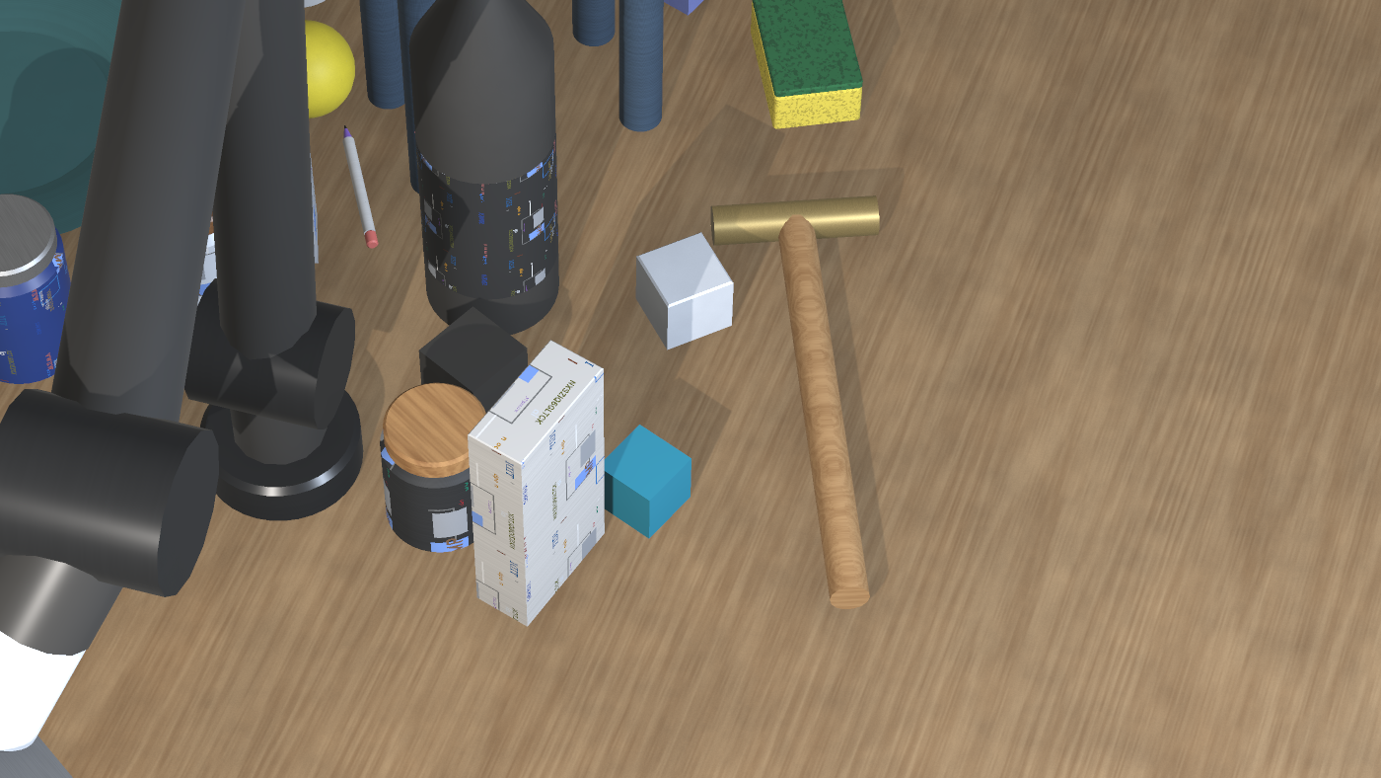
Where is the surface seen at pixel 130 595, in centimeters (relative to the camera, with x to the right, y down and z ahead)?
(-34.6, 12.8, 216.5)

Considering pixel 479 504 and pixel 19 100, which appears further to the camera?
pixel 19 100

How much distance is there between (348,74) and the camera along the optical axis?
2.369 metres

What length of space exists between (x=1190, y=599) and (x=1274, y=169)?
361mm

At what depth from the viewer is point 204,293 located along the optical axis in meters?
2.120

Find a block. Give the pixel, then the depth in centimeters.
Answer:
(646,481), 217.2 centimeters

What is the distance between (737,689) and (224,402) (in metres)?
0.357

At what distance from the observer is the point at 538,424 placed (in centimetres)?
203.5

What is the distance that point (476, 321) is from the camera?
7.336 feet

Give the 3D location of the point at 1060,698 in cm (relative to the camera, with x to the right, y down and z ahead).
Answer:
(22.5, 18.8, 213.2)

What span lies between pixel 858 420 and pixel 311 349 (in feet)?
1.221

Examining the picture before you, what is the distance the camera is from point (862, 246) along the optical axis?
7.679 ft

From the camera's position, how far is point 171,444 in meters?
1.532

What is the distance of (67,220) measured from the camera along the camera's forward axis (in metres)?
2.325

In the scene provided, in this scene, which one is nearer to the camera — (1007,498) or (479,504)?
(479,504)

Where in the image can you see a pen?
[359,190]

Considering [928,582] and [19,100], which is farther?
[19,100]

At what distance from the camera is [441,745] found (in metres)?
2.104

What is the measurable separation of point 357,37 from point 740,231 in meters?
0.325
